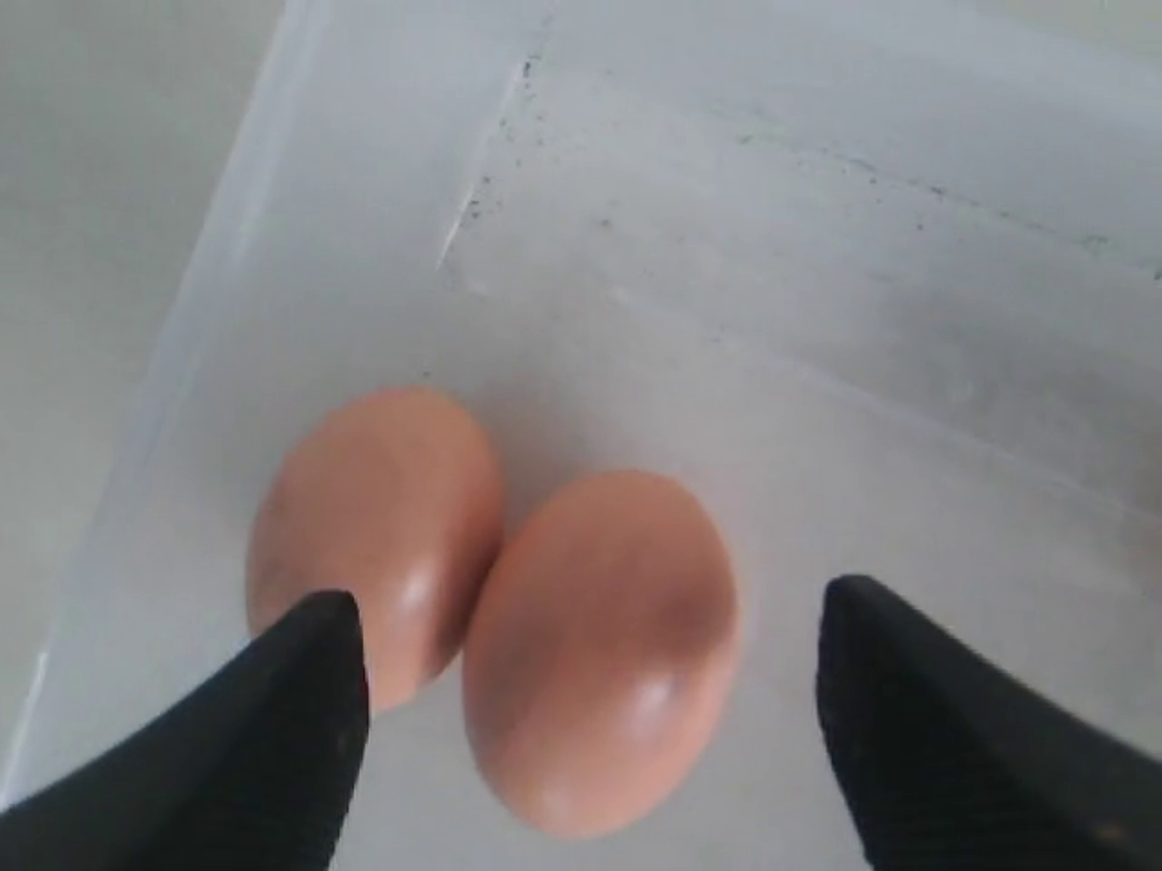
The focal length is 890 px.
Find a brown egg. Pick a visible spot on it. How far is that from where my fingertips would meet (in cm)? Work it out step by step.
Where the fingertips would meet: at (590, 652), depth: about 12.0 cm
Brown egg: at (603, 636), depth: about 12.7 cm
Forward = object depth - fingertip depth = 12.7 - 12.0 = 0.7 cm
Right of the fingertips: about 0.2 cm
Down from the fingertips: about 0.0 cm
Straight-line distance = sqrt(forward^2 + right^2 + down^2) = sqrt(0.7^2 + 0.2^2 + 0.0^2) = 0.7 cm
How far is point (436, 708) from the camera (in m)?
0.182
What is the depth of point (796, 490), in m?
0.162
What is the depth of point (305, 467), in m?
0.144
